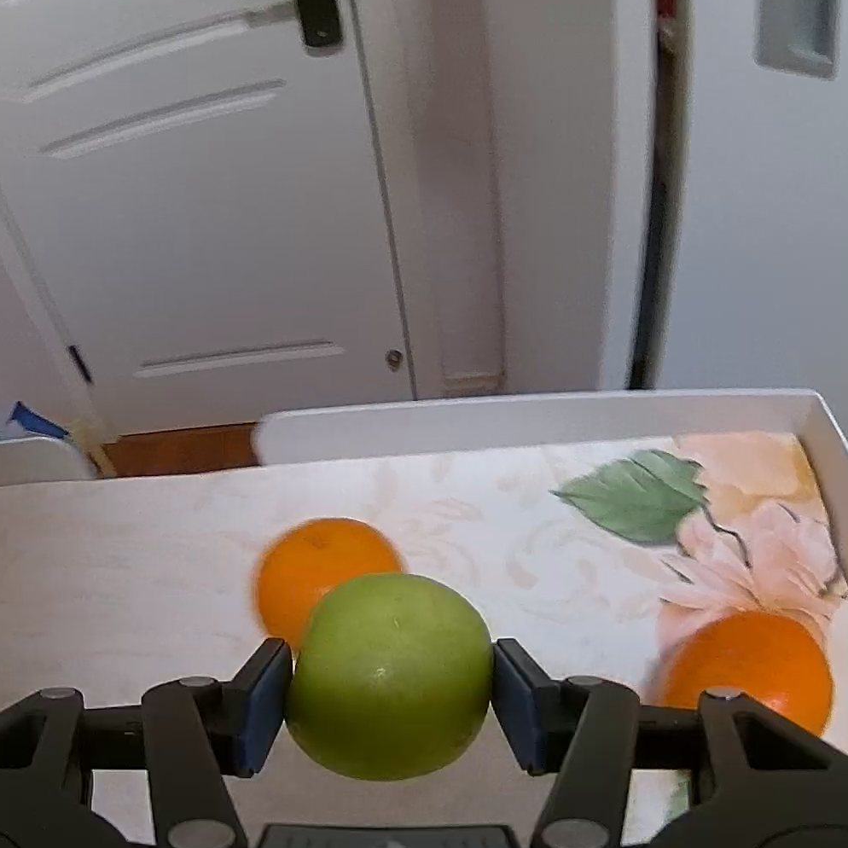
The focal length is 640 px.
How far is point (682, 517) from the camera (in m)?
0.26
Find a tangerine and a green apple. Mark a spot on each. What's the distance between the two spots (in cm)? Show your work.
Tangerine: at (317, 556), depth ≈ 22.6 cm
Green apple: at (388, 694), depth ≈ 11.6 cm
Offset across the image ≈ 2.9 cm
Depth offset = 22.6 − 11.6 = 11.0 cm
Total distance = √(offset across the image² + depth offset²) = √(2.9² + 11.0²) = 11.4 cm
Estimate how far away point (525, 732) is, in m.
0.10
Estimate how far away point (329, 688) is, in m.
0.12
